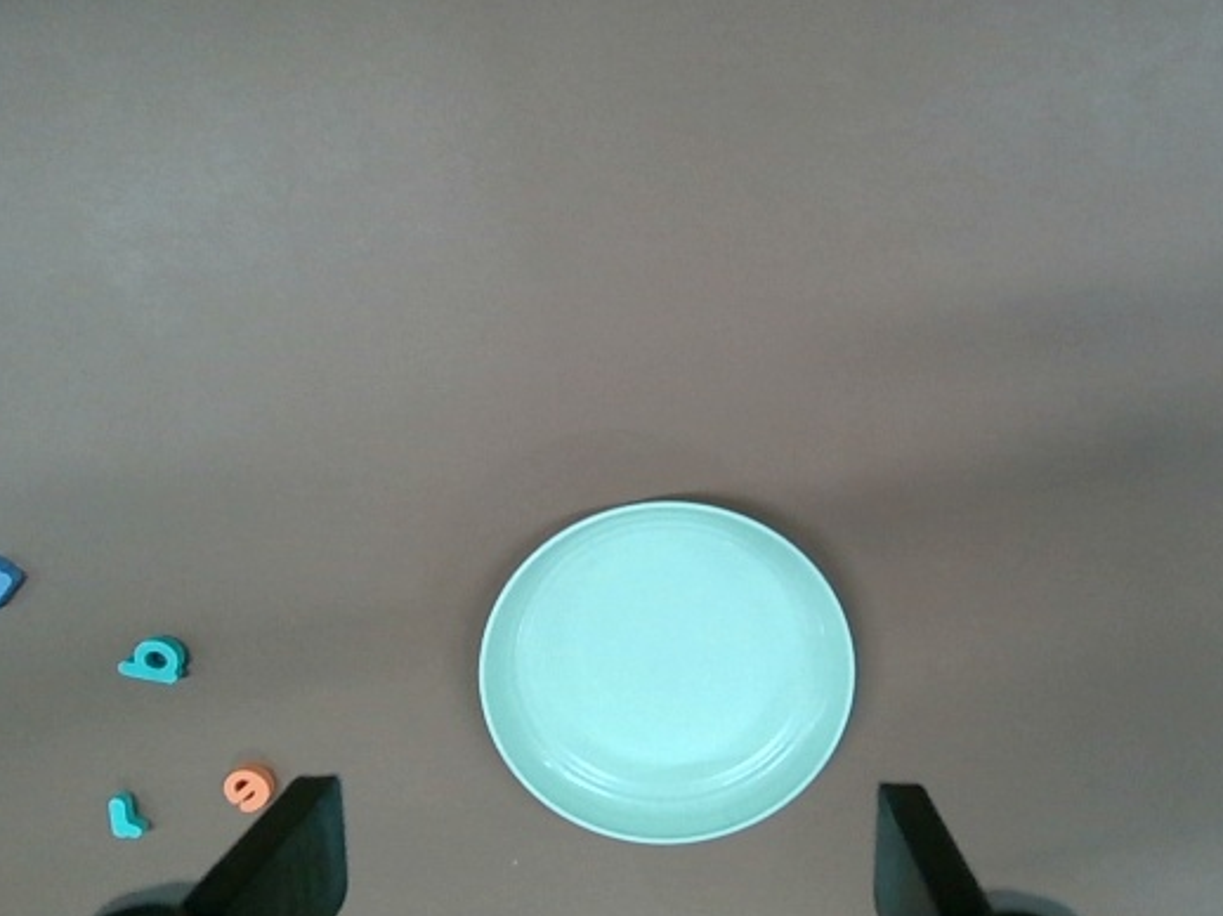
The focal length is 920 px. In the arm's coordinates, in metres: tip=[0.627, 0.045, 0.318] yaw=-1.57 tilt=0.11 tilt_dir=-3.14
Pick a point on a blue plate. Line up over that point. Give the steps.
Blue plate: at (669, 662)
Where the gripper would land: (651, 449)
Offset right in the picture ≈ 0.008 m
Offset up in the picture ≈ -0.120 m
Picture right, in the arm's axes = (cos(yaw), sin(yaw)) = (cos(-1.57), sin(-1.57)) = (0.001, -1.000)
Picture up, in the arm's axes = (-sin(yaw), cos(yaw)) = (1.000, 0.001)
Move = offset right × picture right + offset up × picture up = 0.008 × (0.001, -1.000) + (-0.120) × (1.000, 0.001) = (-0.120, -0.008) m
Target = tip + move = (0.627, 0.045) + (-0.120, -0.008) = (0.507, 0.037) m
Distance to move = √((-0.120)² + (-0.008)²) = 0.120 m
Lined up before moving (within 0.02 m)? 0.120 ≥ 0.02, so no
